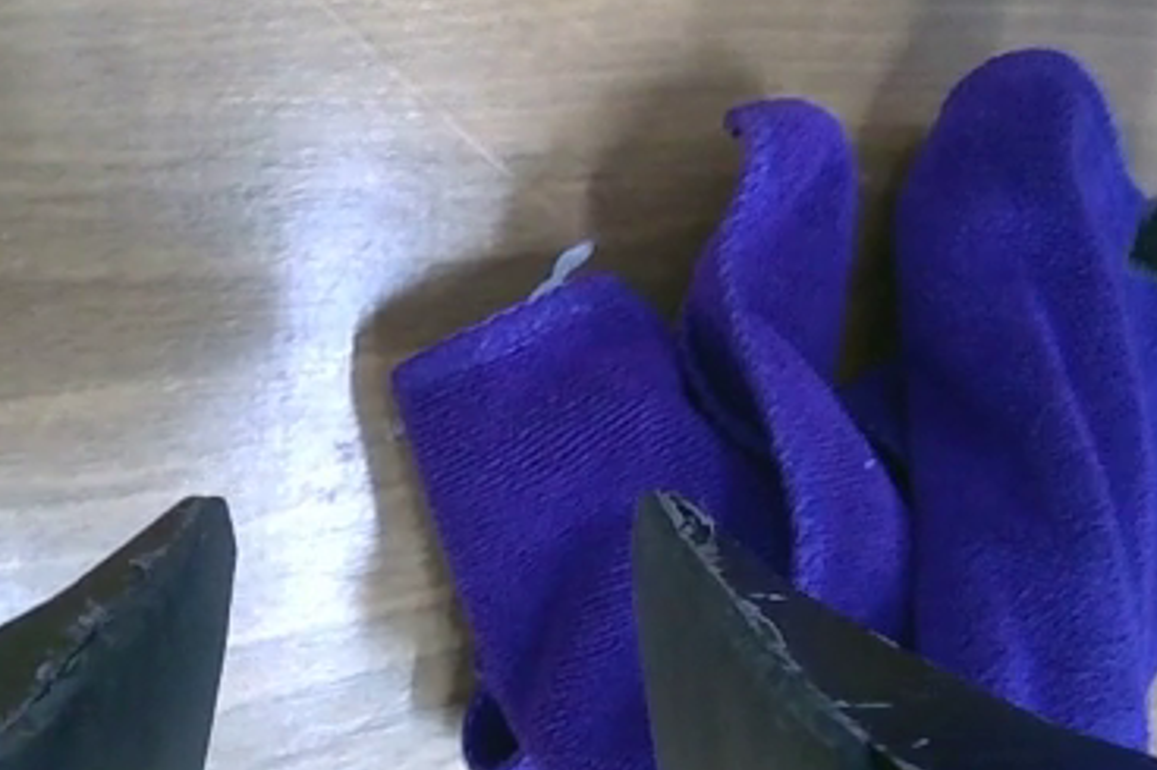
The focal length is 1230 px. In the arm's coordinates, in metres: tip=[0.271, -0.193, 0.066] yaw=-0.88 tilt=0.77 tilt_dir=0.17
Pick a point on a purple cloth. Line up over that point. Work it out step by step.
Purple cloth: at (1020, 498)
Going straight down, the gripper lands at: (271, 395)
Error right in the image ≈ 0.107 m
Error up in the image ≈ -0.018 m
Image right, in the arm's axes = (cos(yaw), sin(yaw)) = (cos(-0.88), sin(-0.88)) = (0.637, -0.771)
Image up, in the arm's axes = (-sin(yaw), cos(yaw)) = (0.771, 0.637)
Move = error right × image right + error up × image up = 0.107 × (0.637, -0.771) + (-0.018) × (0.771, 0.637) = (0.054, -0.094) m
New position = tip + move = (0.271, -0.193) + (0.054, -0.094) = (0.325, -0.287) m
Distance to move = √(0.054² + (-0.094)²) = 0.108 m
Lined up to begin with (within 0.02 m)? 0.108 ≥ 0.02, so no
